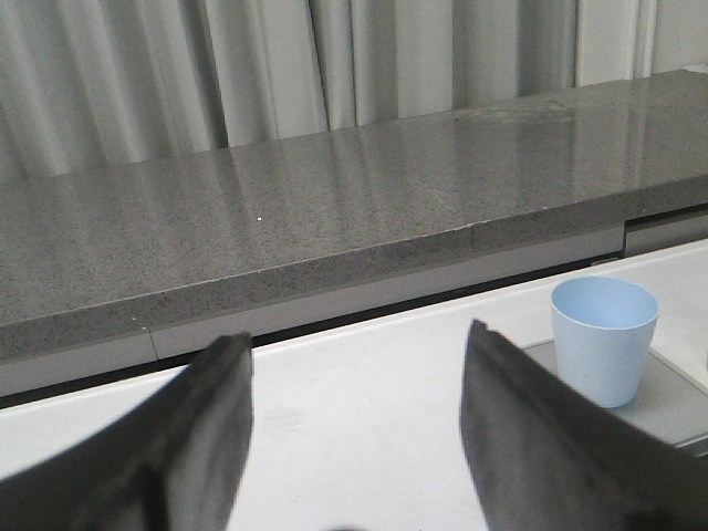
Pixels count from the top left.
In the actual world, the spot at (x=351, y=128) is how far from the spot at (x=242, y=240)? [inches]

around 22.5 in

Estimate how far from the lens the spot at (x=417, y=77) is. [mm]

around 1215 mm

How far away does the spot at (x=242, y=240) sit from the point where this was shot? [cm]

around 66.2 cm

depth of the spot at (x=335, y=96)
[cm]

around 115.6 cm

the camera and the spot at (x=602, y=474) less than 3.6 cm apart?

no

